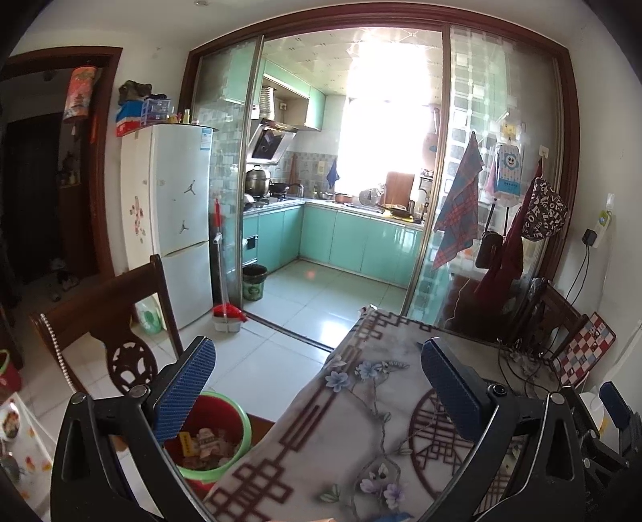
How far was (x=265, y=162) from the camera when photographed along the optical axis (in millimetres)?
2718

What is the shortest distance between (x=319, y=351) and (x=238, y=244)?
0.97 meters

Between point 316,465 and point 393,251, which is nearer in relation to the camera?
point 316,465

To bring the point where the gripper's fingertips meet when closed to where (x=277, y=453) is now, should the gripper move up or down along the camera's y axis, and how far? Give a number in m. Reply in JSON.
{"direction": "down", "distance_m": 0.302}

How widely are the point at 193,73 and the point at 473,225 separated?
7.781 feet

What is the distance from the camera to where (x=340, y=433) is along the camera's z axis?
0.40m

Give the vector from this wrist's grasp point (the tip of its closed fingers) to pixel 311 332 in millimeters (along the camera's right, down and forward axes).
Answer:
(-38, 492, 1706)

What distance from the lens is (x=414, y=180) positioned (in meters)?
2.79

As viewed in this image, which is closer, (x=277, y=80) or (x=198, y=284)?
(x=198, y=284)

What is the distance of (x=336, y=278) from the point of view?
280.7 cm

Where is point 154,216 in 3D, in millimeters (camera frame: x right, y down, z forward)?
(-975, -284, 1234)

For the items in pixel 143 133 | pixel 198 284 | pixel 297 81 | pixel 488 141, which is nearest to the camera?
pixel 488 141

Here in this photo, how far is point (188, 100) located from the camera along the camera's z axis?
5.112 feet

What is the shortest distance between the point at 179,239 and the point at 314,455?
4.978ft

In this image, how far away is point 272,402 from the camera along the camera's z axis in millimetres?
1195

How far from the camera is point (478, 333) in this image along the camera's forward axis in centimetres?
111.9

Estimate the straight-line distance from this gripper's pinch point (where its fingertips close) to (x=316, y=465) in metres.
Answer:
0.37

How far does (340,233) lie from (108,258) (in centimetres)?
240.5

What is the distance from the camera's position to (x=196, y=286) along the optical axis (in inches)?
67.03

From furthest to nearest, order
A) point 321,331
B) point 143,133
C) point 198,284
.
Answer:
1. point 321,331
2. point 198,284
3. point 143,133

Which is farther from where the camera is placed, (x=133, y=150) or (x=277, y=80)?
(x=277, y=80)

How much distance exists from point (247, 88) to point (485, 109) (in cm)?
146.5

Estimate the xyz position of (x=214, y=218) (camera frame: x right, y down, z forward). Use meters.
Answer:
(-0.762, -0.338, 1.717)

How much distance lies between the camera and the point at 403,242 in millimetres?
2573

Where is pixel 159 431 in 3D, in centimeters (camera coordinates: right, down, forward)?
(-5.4, 5.8, 5.7)

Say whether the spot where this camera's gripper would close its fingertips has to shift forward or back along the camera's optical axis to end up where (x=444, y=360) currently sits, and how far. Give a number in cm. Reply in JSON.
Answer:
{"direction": "back", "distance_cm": 4.3}

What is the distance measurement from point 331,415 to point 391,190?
291.3 centimetres
